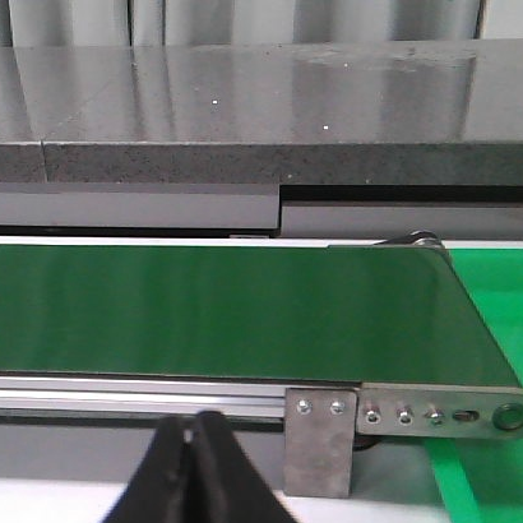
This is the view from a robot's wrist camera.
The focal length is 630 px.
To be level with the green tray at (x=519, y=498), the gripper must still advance 16.9 cm.
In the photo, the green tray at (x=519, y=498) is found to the right of the gripper.
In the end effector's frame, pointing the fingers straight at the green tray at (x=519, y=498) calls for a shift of 16.6 cm to the right and 14.1 cm down.
